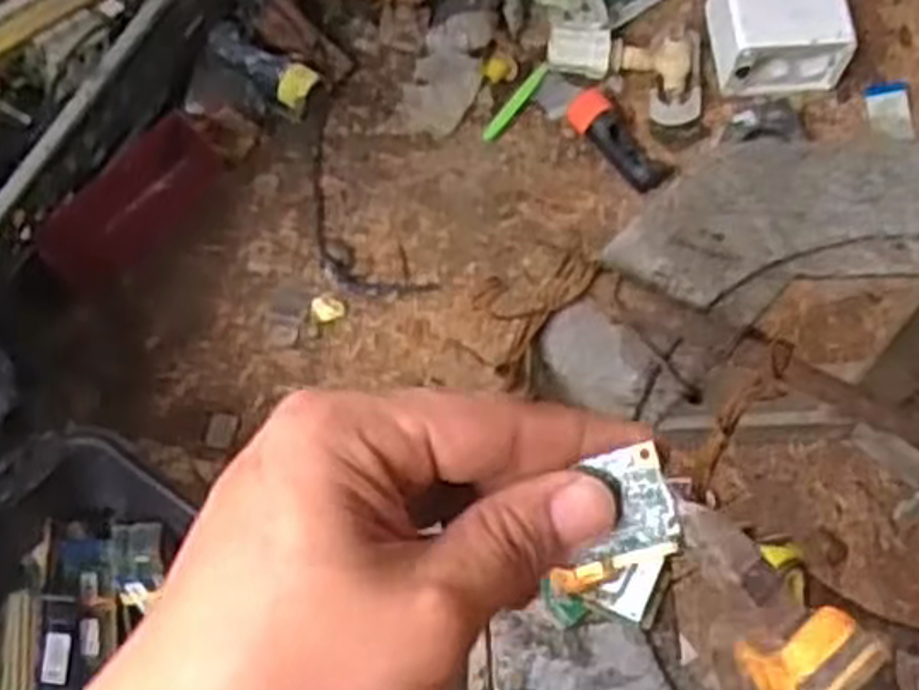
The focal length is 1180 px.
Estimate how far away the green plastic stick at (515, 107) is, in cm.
101.1
